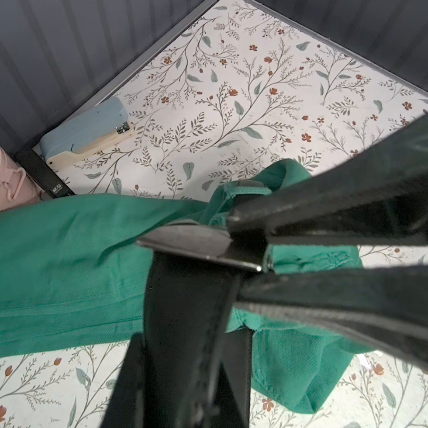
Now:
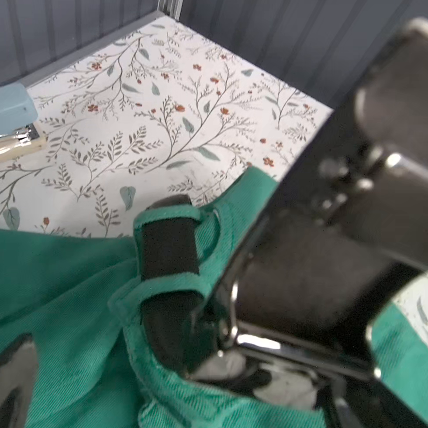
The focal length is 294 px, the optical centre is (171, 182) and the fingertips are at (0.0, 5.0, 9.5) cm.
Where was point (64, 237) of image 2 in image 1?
[147, 198]
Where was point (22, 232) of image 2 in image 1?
[123, 195]
